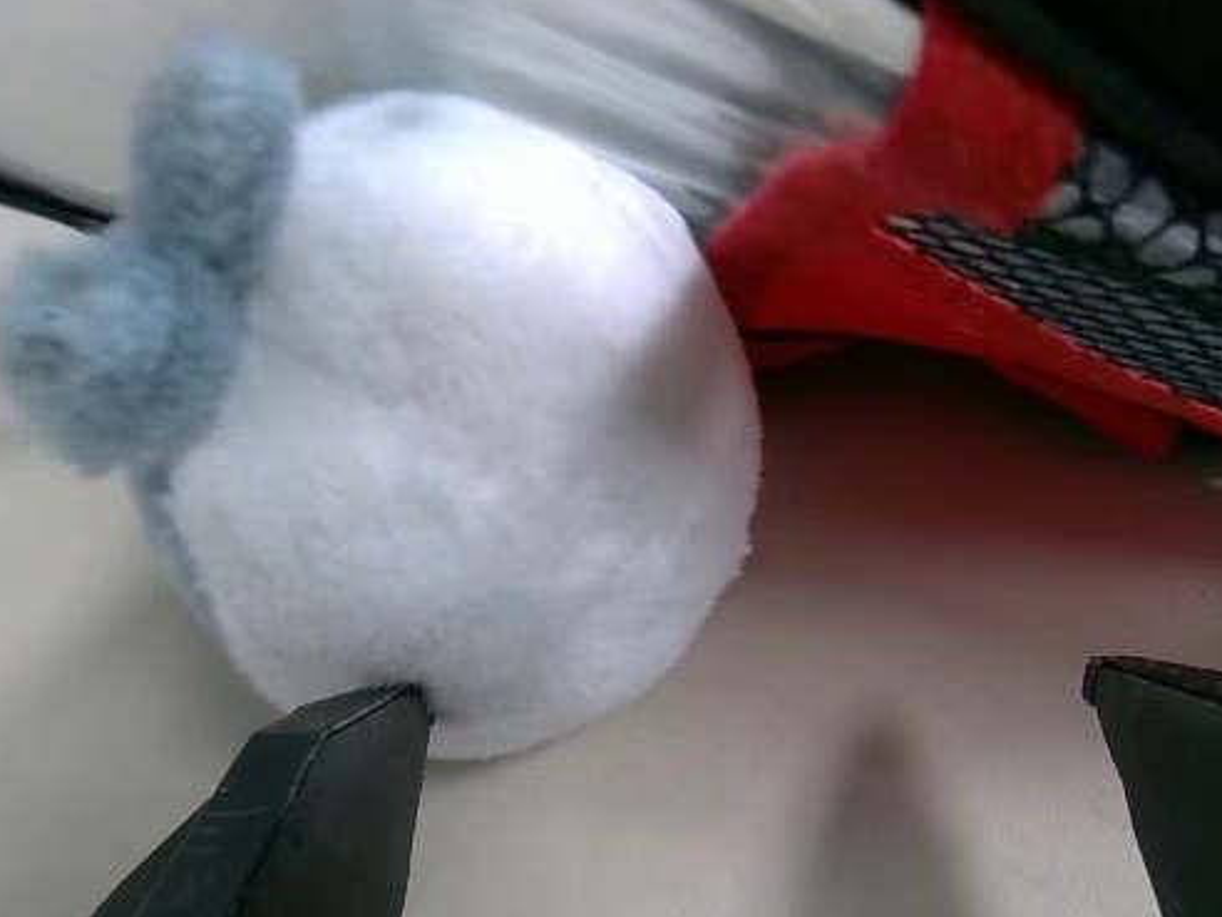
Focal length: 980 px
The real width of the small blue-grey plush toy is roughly 7.3 centimeters.
